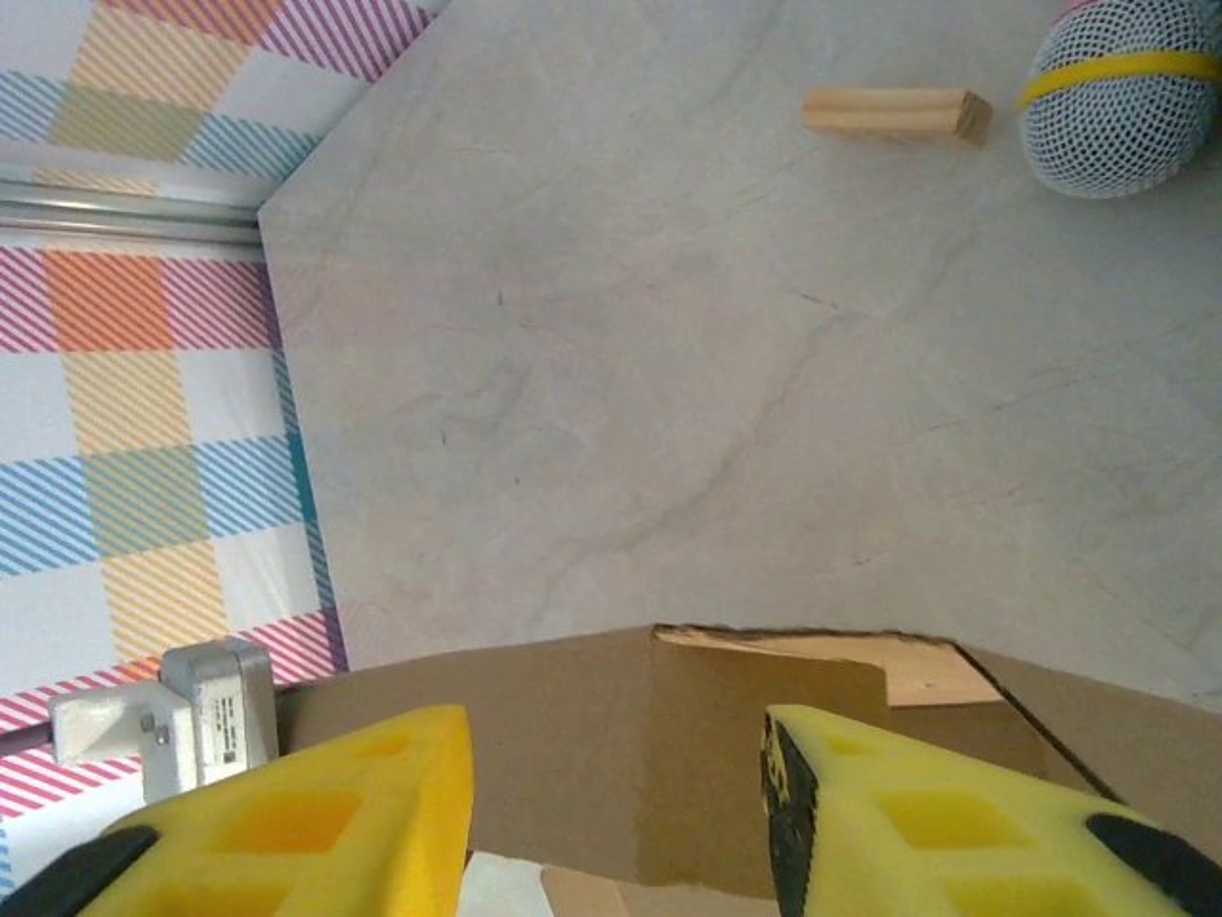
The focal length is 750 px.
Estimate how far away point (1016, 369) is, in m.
0.27
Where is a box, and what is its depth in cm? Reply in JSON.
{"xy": [617, 740], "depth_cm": 11.9}
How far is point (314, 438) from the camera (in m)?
0.67
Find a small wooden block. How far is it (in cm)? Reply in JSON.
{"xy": [860, 113], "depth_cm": 26.9}
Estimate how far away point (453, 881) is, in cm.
8.5
